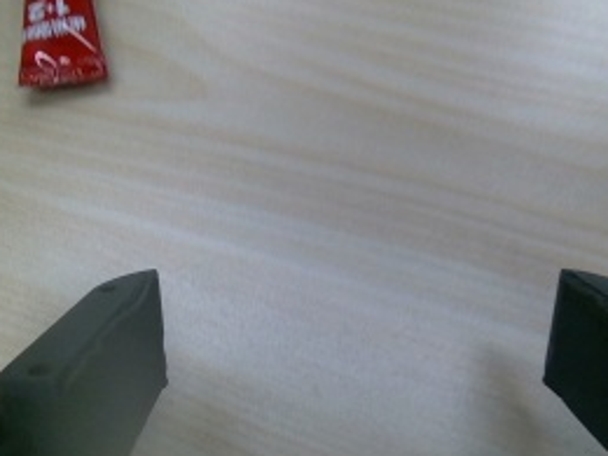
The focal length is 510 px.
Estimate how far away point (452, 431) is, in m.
0.11
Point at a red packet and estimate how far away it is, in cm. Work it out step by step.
Position in the image: (61, 40)
Endpoints: (24, 37), (99, 37)
Span in the image = 99 - 24 = 75 px
Real span ~ 2.3 cm
Depth = focal length * real span / span in the image = 510 * 2.3 / 75 = 15.6 cm
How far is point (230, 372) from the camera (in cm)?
11.9
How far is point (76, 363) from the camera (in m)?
0.07
